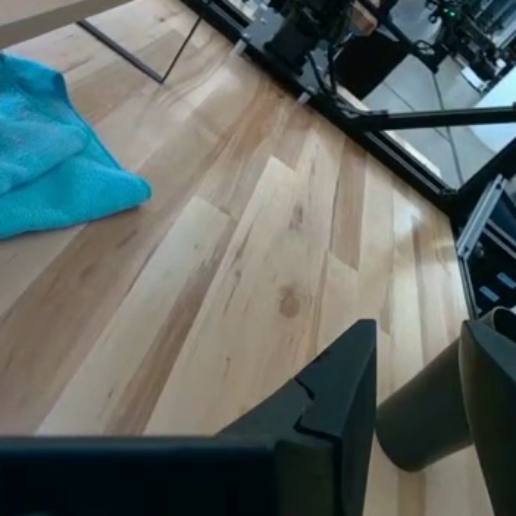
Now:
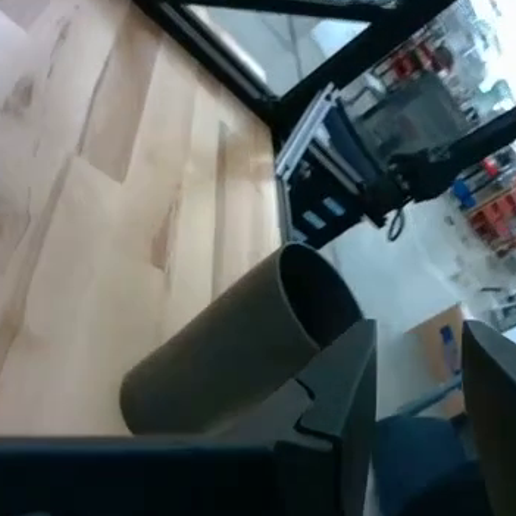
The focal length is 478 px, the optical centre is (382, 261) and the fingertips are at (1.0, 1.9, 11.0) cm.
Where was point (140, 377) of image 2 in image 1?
[380, 423]
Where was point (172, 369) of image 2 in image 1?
[402, 416]
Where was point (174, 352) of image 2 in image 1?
[401, 401]
